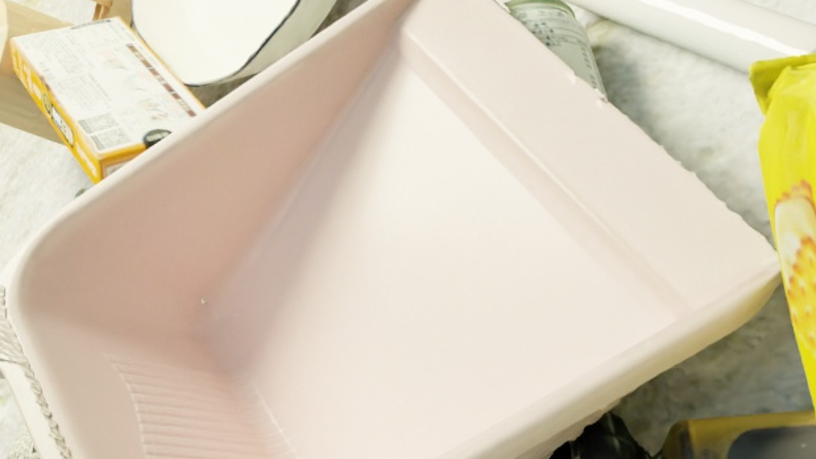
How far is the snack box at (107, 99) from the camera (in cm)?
72.0
